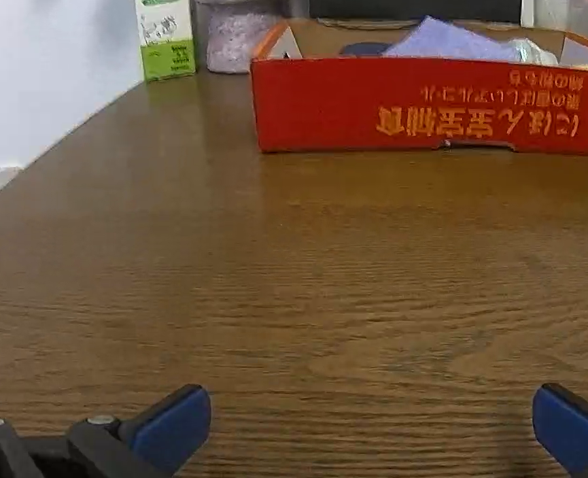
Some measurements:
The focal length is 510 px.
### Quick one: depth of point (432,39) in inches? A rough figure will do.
17 in.

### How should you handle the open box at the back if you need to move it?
Keep it level and grip it gently, since it is open at the top and has loose items inside.

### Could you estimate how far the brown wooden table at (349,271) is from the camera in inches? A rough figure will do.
10 in.

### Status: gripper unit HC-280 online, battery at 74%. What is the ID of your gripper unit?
The gripper unit's ID is HC-280.

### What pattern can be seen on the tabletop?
Wood grain

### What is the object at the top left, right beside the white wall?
It is a small green and white carton or box.

